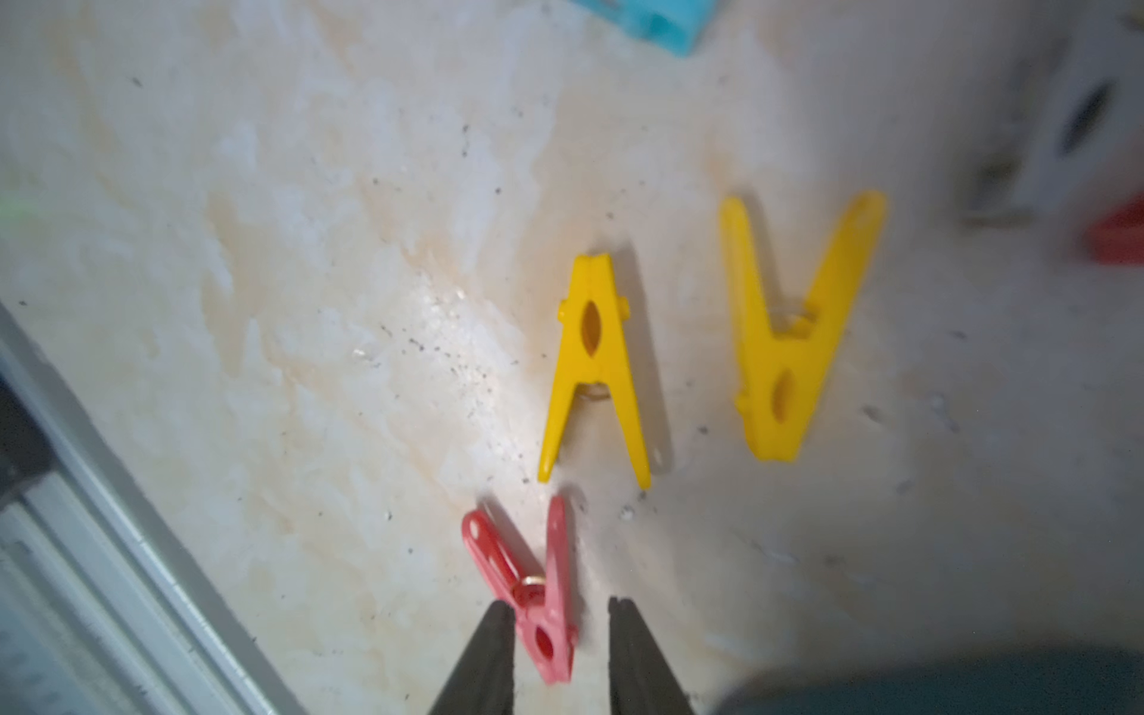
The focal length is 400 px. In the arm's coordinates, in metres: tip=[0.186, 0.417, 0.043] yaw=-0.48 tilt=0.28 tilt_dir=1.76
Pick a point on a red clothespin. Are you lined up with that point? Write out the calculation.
Red clothespin: pixel (534, 594)
Spot straight below the gripper: (581, 537)
Error right in the picture ≈ -0.013 m
Error up in the picture ≈ -0.018 m
Picture right, in the arm's axes = (cos(yaw), sin(yaw)) = (cos(-0.48), sin(-0.48)) = (0.887, -0.462)
Picture up, in the arm's axes = (-sin(yaw), cos(yaw)) = (0.462, 0.887)
Move = error right × picture right + error up × picture up = -0.013 × (0.887, -0.462) + (-0.018) × (0.462, 0.887) = (-0.020, -0.010) m
Goal = tip + move = (0.186, 0.417) + (-0.020, -0.010) = (0.166, 0.407) m
Distance to move = √((-0.020)² + (-0.010)²) = 0.022 m
Lined up (within 0.02 m)? 0.022 ≥ 0.02, so no
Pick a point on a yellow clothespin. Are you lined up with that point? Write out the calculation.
Yellow clothespin: pixel (593, 348)
Spot straight below the gripper: (581, 537)
Error right in the picture ≈ 0.004 m
Error up in the picture ≈ 0.054 m
Picture right, in the arm's axes = (cos(yaw), sin(yaw)) = (cos(-0.48), sin(-0.48)) = (0.887, -0.462)
Picture up, in the arm's axes = (-sin(yaw), cos(yaw)) = (0.462, 0.887)
Move = error right × picture right + error up × picture up = 0.004 × (0.887, -0.462) + 0.054 × (0.462, 0.887) = (0.028, 0.046) m
Goal = tip + move = (0.186, 0.417) + (0.028, 0.046) = (0.214, 0.463) m
Distance to move = √(0.028² + 0.046²) = 0.054 m
Lined up (within 0.02 m)? 0.054 ≥ 0.02, so no
